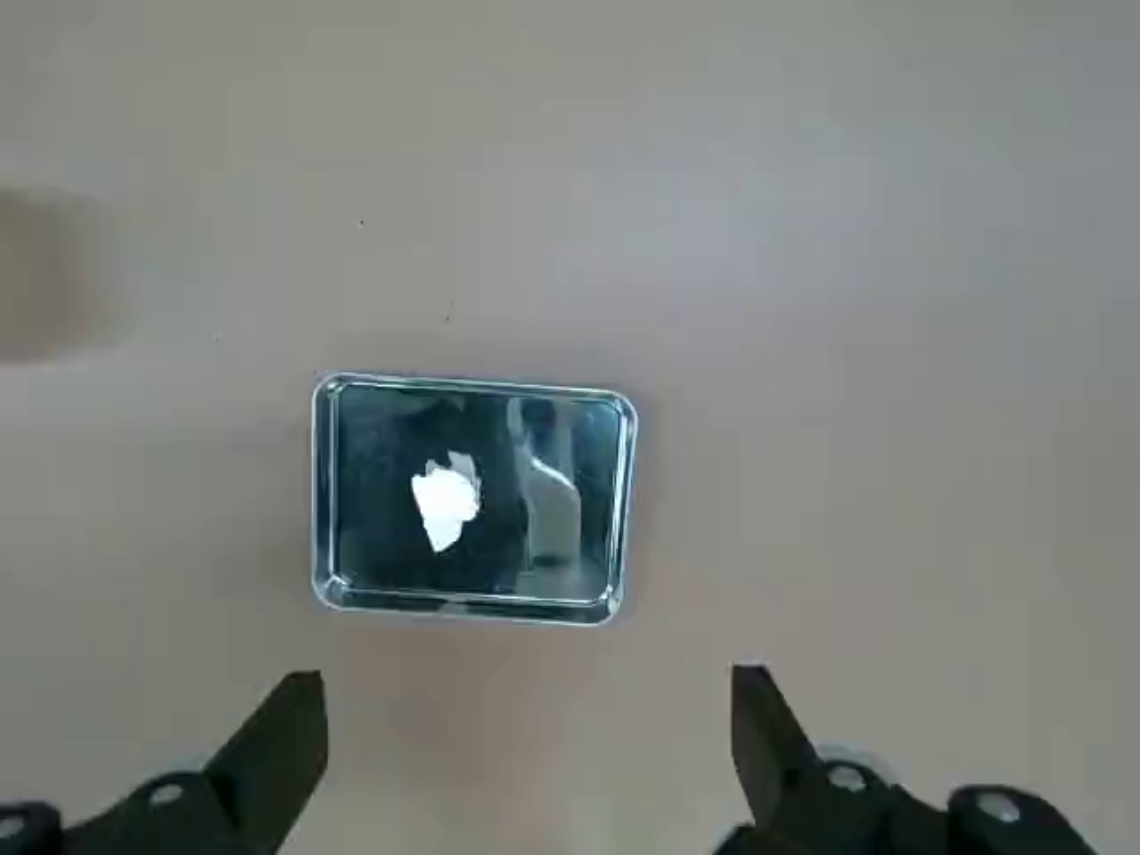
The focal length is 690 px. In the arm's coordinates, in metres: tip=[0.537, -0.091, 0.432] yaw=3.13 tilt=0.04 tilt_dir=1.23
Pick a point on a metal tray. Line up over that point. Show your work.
Metal tray: pixel (472, 497)
Spot straight below the gripper: (571, 416)
Gap right in the picture ≈ -0.083 m
Gap up in the picture ≈ -0.070 m
Picture right, in the arm's axes = (cos(yaw), sin(yaw)) = (cos(3.13), sin(3.13)) = (-1.000, 0.012)
Picture up, in the arm's axes = (-sin(yaw), cos(yaw)) = (-0.012, -1.000)
Move = gap right × picture right + gap up × picture up = -0.083 × (-1.000, 0.012) + (-0.070) × (-0.012, -1.000) = (0.084, 0.069) m
Target = tip + move = (0.537, -0.091) + (0.084, 0.069) = (0.621, -0.022) m
Distance to move = √(0.084² + 0.069²) = 0.109 m
Lined up before moving (within 0.02 m)? 0.109 ≥ 0.02, so no
